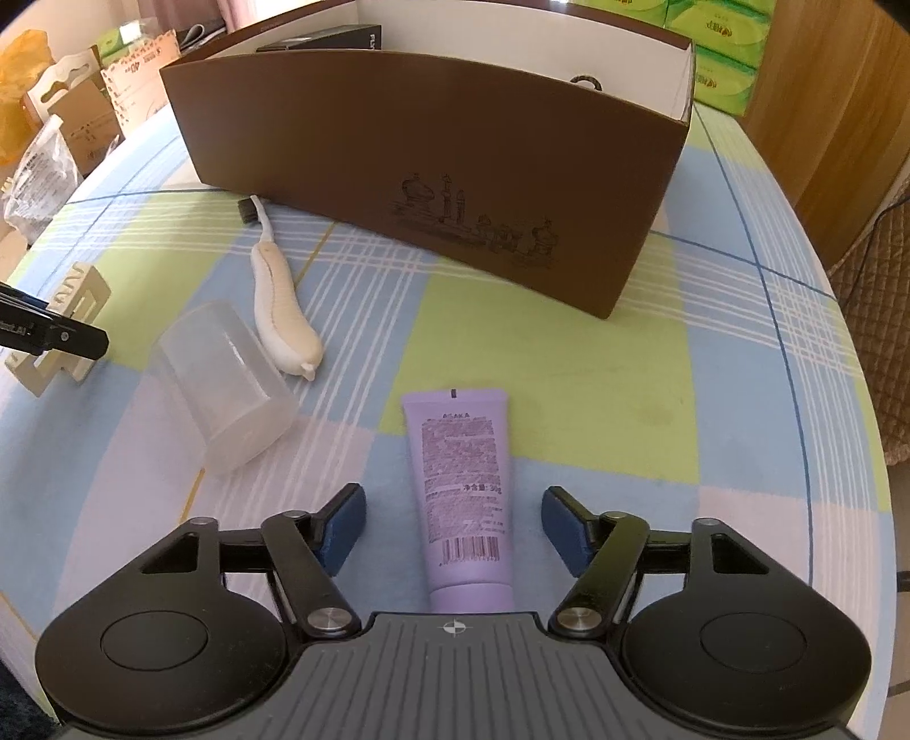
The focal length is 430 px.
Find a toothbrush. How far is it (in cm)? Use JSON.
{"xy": [279, 290], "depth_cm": 20.2}
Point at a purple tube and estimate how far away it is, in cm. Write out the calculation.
Pixel: (464, 484)
Endpoints: (417, 502), (509, 499)
Span in the image = √((509 - 417)² + (502 - 499)²) = 92 px
Real span ≈ 3.3 cm
Distance from the camera = focal length × real span / span in the image = 430 × 3.3 / 92 = 15.4 cm
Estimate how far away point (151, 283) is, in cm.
22.8
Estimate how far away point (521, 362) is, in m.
0.195
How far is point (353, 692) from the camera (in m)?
0.042
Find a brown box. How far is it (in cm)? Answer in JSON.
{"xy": [433, 171], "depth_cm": 18.1}
